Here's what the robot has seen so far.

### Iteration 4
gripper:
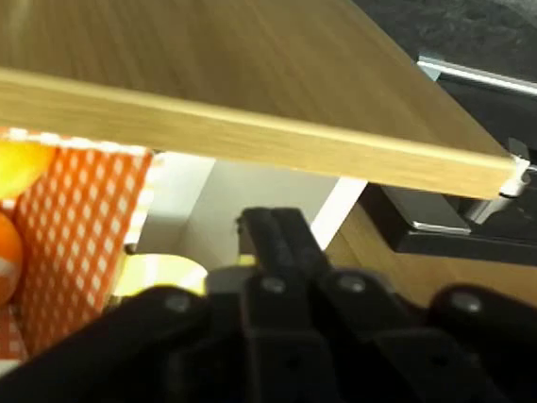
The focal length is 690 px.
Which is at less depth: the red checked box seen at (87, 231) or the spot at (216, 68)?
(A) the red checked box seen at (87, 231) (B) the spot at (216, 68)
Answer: (B) the spot at (216, 68)
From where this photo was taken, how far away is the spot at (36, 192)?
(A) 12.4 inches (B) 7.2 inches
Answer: (A) 12.4 inches
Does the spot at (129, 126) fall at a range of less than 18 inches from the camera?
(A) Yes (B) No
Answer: (A) Yes

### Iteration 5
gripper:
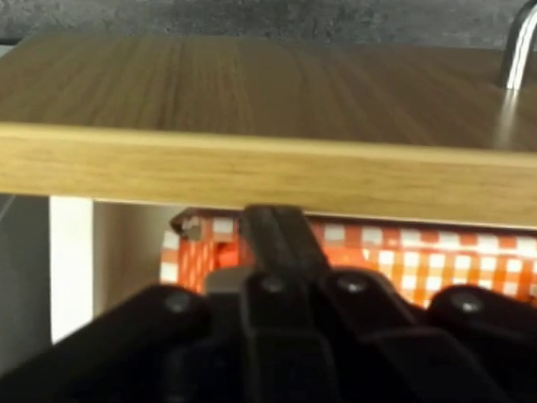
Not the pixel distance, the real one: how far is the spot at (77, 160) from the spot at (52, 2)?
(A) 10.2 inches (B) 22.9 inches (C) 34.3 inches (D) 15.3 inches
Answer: (C) 34.3 inches
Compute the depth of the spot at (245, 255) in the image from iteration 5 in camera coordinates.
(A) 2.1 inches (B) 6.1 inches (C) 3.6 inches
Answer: (B) 6.1 inches
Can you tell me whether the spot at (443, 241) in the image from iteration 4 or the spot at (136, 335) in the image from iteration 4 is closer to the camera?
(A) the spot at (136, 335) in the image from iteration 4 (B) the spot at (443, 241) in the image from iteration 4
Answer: (A) the spot at (136, 335) in the image from iteration 4
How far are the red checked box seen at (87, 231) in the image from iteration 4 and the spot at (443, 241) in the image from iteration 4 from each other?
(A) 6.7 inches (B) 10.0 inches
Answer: (B) 10.0 inches
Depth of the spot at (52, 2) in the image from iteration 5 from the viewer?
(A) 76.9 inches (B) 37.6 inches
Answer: (B) 37.6 inches
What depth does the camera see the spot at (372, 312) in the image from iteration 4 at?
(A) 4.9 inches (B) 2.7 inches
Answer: (A) 4.9 inches
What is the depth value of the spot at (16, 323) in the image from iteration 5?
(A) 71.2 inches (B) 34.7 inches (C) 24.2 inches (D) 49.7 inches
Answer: (C) 24.2 inches
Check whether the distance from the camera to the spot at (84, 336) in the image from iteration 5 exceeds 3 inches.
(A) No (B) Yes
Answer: (B) Yes
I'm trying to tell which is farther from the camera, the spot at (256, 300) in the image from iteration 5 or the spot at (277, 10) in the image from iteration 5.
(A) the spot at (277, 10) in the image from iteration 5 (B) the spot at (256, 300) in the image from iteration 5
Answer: (A) the spot at (277, 10) in the image from iteration 5
